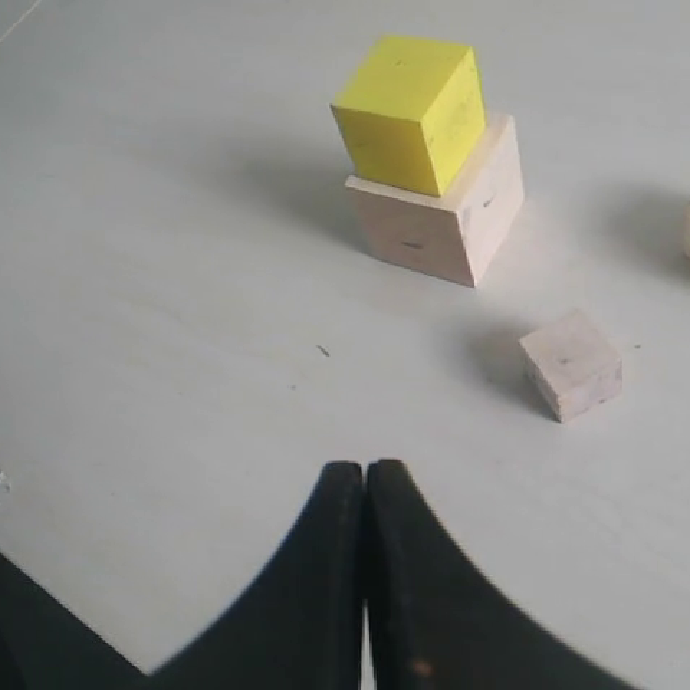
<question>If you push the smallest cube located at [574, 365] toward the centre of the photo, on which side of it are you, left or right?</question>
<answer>right</answer>
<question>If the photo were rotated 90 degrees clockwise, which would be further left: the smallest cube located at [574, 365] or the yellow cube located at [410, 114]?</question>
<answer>the smallest cube</answer>
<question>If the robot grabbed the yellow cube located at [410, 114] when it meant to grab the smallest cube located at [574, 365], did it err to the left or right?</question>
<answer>left</answer>
